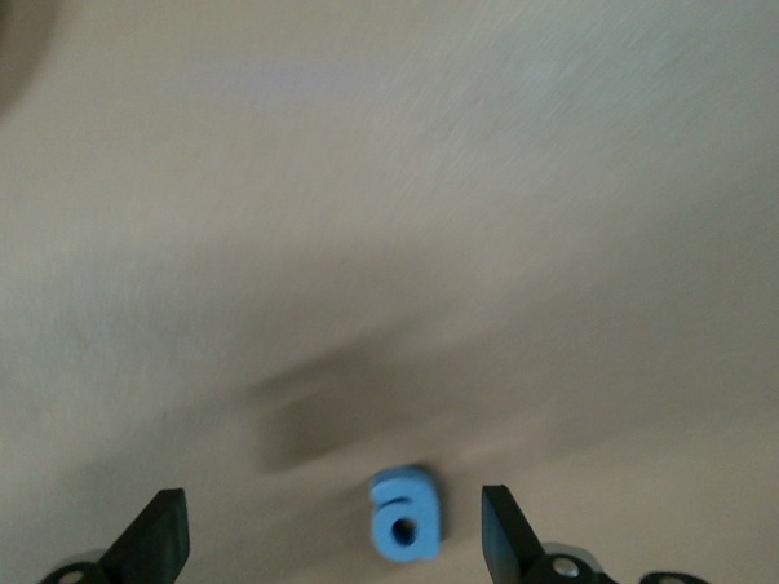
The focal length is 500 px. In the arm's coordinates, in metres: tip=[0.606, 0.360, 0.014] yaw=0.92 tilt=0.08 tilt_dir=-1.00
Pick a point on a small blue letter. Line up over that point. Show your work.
Small blue letter: at (405, 494)
Where the gripper would land: (339, 468)
Gap right in the picture: about 0.023 m
Gap up in the picture: about -0.007 m
Picture right, in the arm's axes = (cos(yaw), sin(yaw)) = (cos(0.92), sin(0.92)) = (0.606, 0.796)
Picture up, in the arm's axes = (-sin(yaw), cos(yaw)) = (-0.796, 0.606)
Move = gap right * picture right + gap up * picture up = 0.023 * (0.606, 0.796) + (-0.007) * (-0.796, 0.606) = (0.020, 0.014) m
Target = tip + move = (0.606, 0.360) + (0.020, 0.014) = (0.626, 0.374) m
Distance to move = sqrt(0.020^2 + 0.014^2) = 0.024 m
Lined up already (within 0.02 m)? 0.024 >= 0.02, so no
